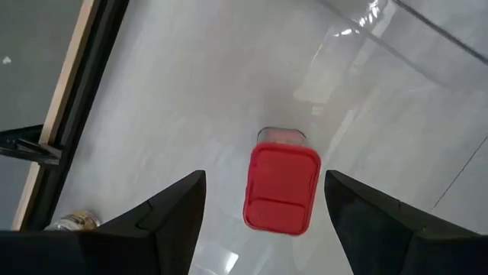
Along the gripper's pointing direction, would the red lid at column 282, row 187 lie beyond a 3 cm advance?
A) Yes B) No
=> A
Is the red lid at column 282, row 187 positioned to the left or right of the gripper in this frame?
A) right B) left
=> A
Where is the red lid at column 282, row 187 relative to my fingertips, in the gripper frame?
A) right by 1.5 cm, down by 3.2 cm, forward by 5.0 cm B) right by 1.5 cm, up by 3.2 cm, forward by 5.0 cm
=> A
